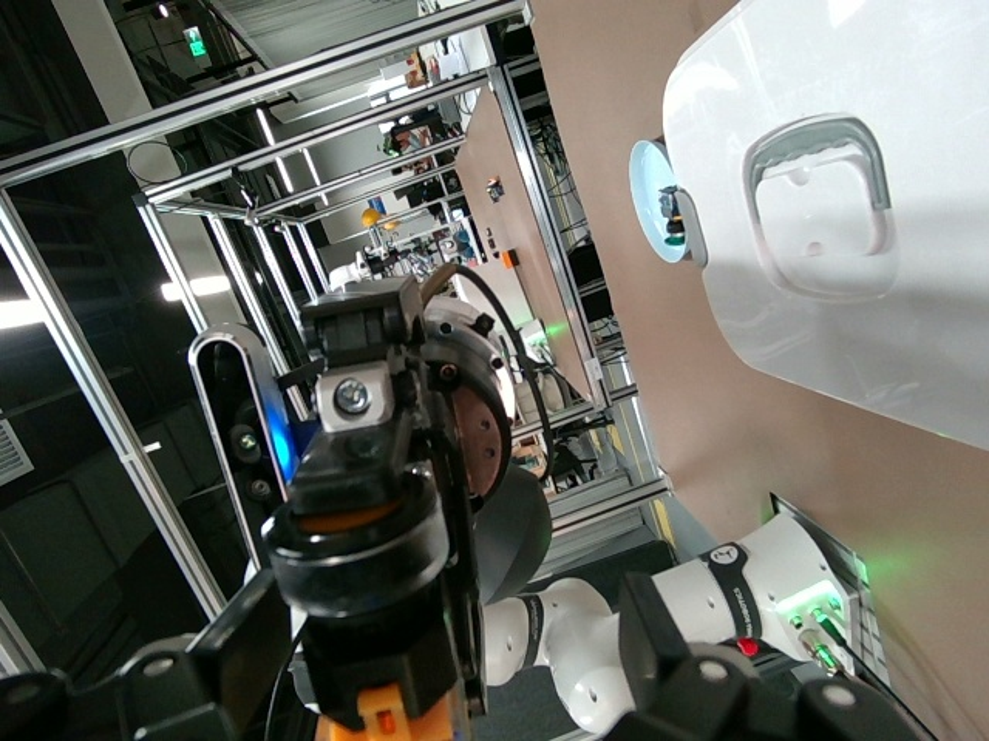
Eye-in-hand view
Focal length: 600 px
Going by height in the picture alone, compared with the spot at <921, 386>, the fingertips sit lower.
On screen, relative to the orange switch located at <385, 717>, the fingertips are higher.
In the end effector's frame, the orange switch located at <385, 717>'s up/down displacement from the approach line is 1.7 centimeters down.
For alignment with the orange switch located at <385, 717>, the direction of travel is left.
